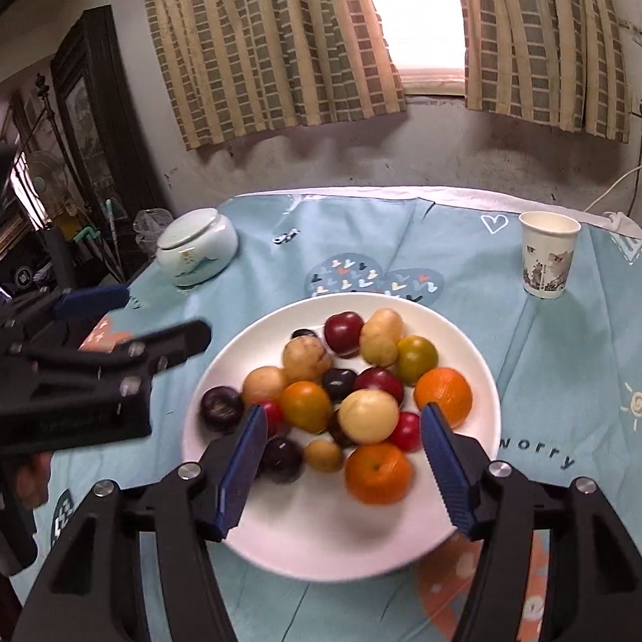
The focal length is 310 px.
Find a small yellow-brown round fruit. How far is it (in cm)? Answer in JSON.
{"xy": [305, 357], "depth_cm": 25.2}
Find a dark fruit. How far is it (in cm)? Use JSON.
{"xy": [221, 402], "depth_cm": 24.5}
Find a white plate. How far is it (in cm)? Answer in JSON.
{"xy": [305, 528], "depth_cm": 19.2}
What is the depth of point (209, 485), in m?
0.072
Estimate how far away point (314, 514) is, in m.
0.199
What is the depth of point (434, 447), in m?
0.102
